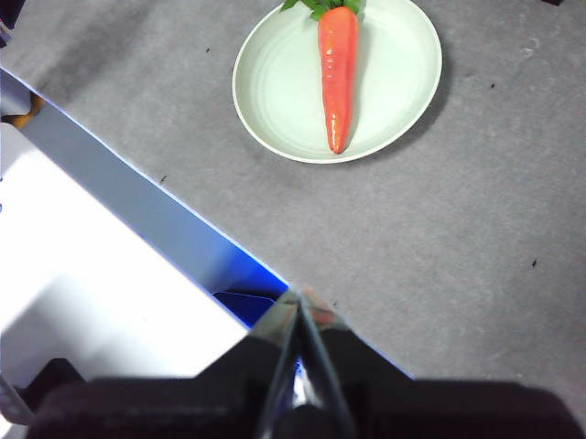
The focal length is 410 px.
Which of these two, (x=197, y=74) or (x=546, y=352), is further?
(x=197, y=74)

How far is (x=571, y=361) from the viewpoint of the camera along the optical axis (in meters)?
0.30

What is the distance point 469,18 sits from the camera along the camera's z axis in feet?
1.32

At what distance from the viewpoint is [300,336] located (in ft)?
0.38

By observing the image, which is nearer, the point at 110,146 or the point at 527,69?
the point at 527,69

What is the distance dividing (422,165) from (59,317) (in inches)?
14.71

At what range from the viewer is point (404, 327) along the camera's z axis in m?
0.33

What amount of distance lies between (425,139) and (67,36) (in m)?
0.45

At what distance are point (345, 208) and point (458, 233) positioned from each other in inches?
3.83

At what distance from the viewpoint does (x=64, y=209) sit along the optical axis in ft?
1.45

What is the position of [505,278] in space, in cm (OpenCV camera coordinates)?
(16.2, 4.8, 32.7)

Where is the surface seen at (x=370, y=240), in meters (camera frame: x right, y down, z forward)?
(0.061, 0.019, 0.361)

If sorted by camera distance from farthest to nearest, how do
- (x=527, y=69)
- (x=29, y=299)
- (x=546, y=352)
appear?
(x=29, y=299) > (x=527, y=69) > (x=546, y=352)

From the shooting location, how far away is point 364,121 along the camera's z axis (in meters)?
0.39

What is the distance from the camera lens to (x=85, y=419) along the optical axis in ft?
0.17

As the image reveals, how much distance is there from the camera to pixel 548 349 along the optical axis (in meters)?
0.31

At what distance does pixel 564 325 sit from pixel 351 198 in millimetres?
192
